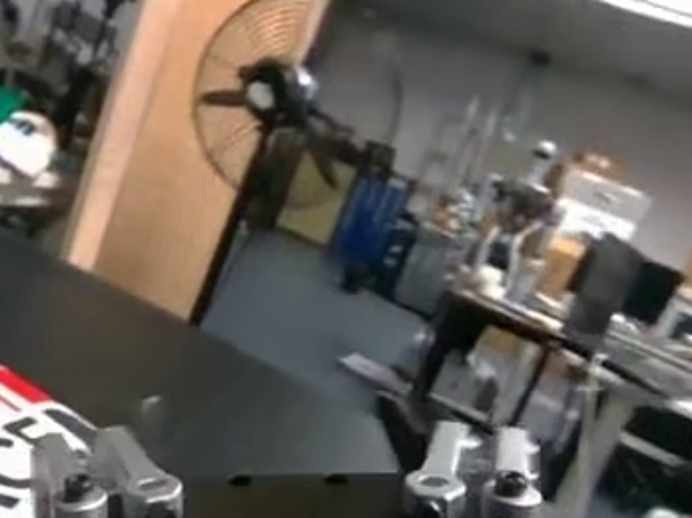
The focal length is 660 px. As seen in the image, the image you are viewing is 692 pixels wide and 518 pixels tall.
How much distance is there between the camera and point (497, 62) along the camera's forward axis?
23.591 ft

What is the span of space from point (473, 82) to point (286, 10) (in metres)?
5.862

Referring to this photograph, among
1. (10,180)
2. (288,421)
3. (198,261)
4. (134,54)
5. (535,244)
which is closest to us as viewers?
(288,421)

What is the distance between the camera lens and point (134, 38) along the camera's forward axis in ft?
3.449

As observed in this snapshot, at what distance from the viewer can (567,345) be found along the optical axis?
5.106ft

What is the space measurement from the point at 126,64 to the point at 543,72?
6725 millimetres

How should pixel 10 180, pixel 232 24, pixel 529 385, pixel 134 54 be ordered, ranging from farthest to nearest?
pixel 529 385 > pixel 232 24 > pixel 134 54 > pixel 10 180

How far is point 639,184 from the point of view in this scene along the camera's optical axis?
702.5 centimetres

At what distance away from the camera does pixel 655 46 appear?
6.401 metres

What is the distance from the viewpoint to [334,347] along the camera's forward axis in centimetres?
393.6

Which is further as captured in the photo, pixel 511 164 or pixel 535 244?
pixel 511 164

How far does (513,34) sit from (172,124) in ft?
19.718

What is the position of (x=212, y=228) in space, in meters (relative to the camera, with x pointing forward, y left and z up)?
(1.971, 0.410, 0.094)

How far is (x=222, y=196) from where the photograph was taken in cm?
195.8

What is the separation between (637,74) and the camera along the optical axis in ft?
22.965

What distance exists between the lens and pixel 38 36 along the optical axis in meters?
4.440

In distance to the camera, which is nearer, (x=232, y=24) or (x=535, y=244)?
(x=232, y=24)

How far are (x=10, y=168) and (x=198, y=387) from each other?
68.4 cm

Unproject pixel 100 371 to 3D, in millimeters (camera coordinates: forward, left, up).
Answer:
(437, 171, -79)

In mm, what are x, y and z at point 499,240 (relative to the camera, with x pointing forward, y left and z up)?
(4157, -903, 114)

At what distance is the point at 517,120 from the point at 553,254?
3443 millimetres

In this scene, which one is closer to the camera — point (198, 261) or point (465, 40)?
point (198, 261)

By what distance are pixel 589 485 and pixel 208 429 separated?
141.5 cm
